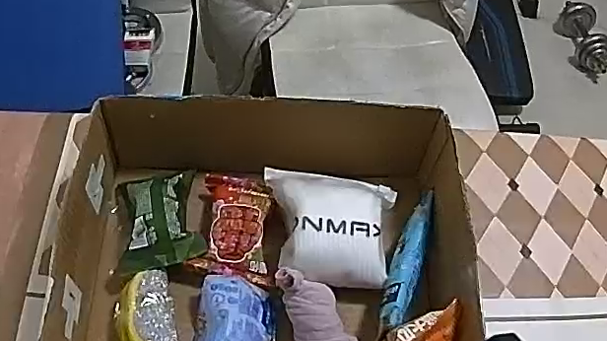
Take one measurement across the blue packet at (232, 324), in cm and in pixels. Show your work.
Physical size ≈ 6.5 cm
Endpoints: (200, 321), (273, 330)
Size in the image = sqrt((273 - 200)^2 + (330 - 321)^2) = 74 px
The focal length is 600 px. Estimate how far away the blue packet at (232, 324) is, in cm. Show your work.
Distance = focal length * physical size / size in the image = 600 * 6.5 / 74 = 52.7 cm
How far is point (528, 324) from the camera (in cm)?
52.7
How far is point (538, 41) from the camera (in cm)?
178.2
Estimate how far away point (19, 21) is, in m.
1.04
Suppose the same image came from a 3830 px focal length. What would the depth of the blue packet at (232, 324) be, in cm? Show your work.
Distance = focal length * physical size / size in the image = 3830 * 6.5 / 74 = 336.4 cm
